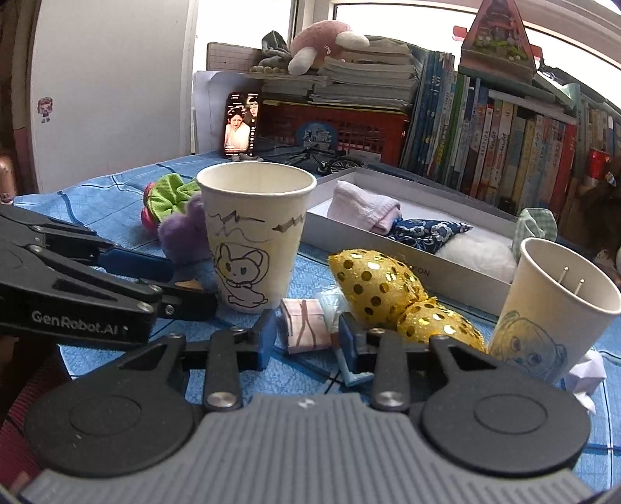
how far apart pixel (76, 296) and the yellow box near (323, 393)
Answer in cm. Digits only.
Not found.
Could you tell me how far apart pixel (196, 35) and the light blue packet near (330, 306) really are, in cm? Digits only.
62.6
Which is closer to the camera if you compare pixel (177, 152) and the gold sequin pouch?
gold sequin pouch
